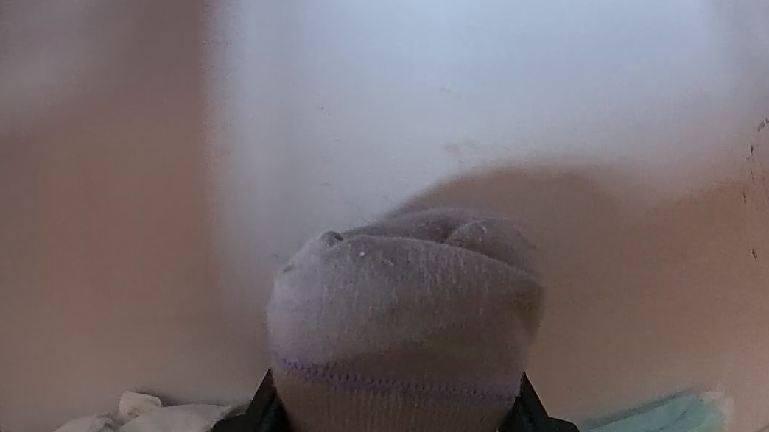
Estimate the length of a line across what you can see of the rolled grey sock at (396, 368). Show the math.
Real size: about 5.5 cm
Edges: (269, 342), (517, 394)
Size in the image = sqrt((517 - 269)^2 + (394 - 342)^2) = 253 px
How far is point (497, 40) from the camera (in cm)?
13.6
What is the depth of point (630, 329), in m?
0.155
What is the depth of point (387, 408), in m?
0.090
